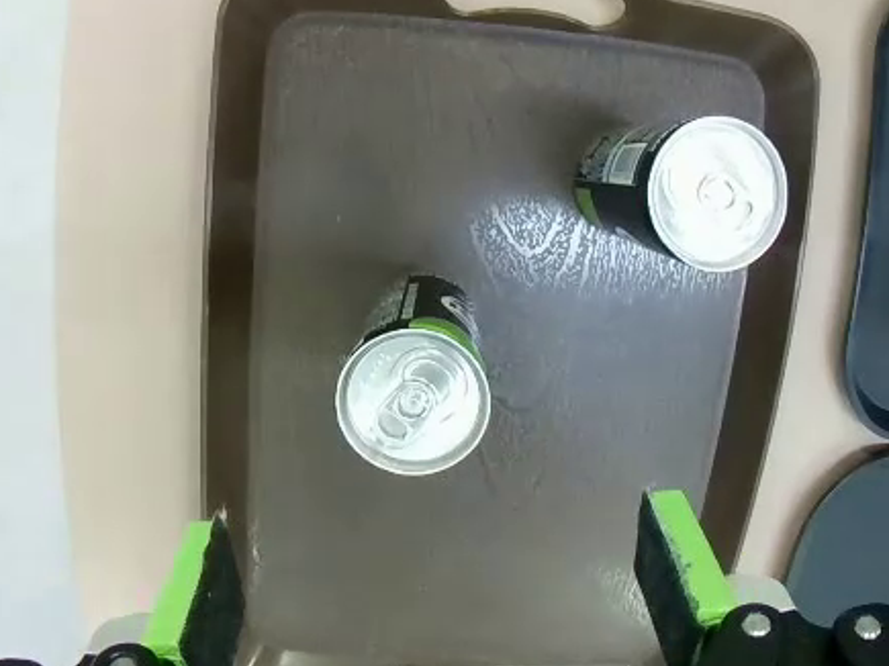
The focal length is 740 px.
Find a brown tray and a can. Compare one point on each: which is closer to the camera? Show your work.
Brown tray: at (395, 131), depth ≈ 33.5 cm
Can: at (413, 383), depth ≈ 24.3 cm
Comparison: 24.3 < 33.5
Closer: can
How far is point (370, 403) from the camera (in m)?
0.245
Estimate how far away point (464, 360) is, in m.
0.241
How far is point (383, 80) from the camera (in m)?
0.329
